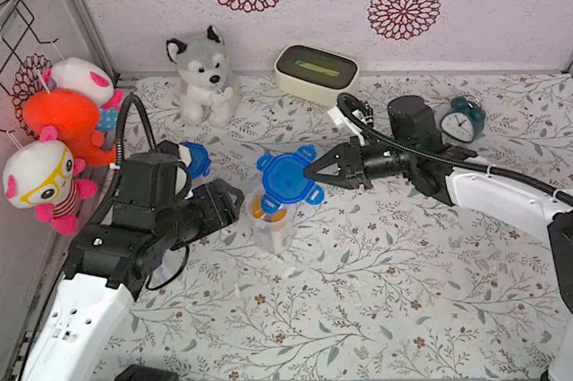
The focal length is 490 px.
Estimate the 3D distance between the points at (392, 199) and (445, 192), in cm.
34.3
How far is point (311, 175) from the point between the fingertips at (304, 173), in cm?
1.8
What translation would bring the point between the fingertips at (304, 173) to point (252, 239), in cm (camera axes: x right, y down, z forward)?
-10.7, 14.5, 14.2
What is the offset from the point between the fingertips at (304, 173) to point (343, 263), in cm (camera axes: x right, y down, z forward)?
6.9, 18.5, 12.2
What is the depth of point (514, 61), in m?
1.27
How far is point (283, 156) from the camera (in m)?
0.81
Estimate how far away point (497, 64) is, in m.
1.28
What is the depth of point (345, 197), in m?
1.02
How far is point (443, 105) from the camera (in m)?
1.18
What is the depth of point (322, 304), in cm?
87.4
